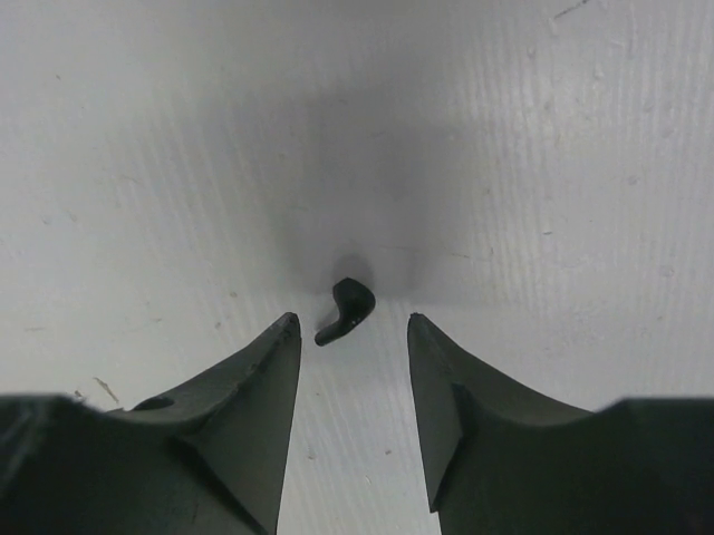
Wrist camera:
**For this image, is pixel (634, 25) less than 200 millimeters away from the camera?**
yes

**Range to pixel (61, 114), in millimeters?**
147 millimeters

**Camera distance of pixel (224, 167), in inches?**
5.9 inches

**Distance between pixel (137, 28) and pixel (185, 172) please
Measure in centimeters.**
4.5 centimeters

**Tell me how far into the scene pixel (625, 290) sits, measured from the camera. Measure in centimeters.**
15.2 centimeters

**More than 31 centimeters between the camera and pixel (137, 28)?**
no

